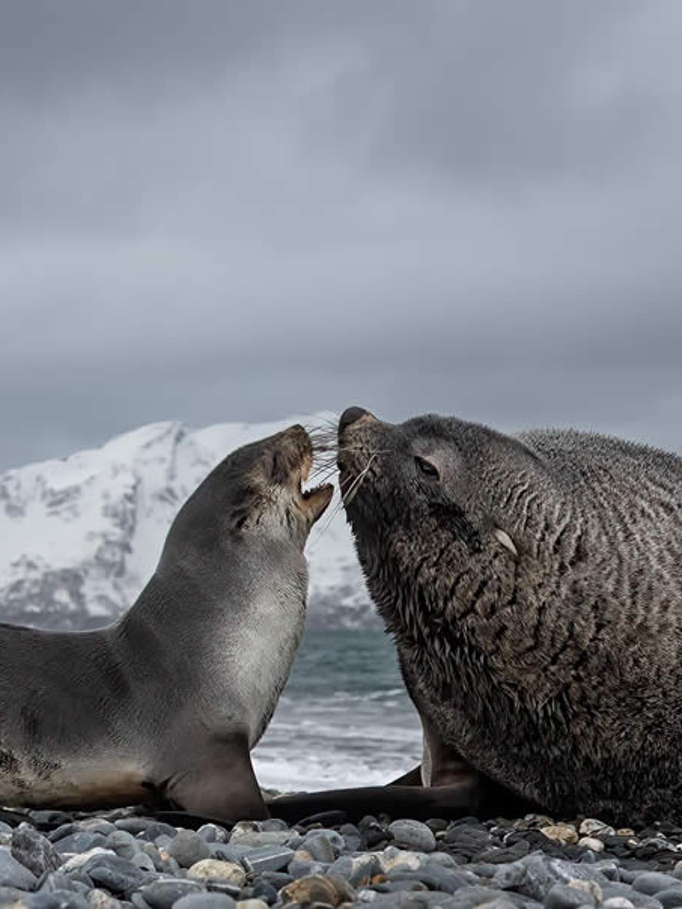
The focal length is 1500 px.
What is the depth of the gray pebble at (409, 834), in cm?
641.0
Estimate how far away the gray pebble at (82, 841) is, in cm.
565.2
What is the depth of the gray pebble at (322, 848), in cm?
572.7
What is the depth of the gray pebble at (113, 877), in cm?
496.7
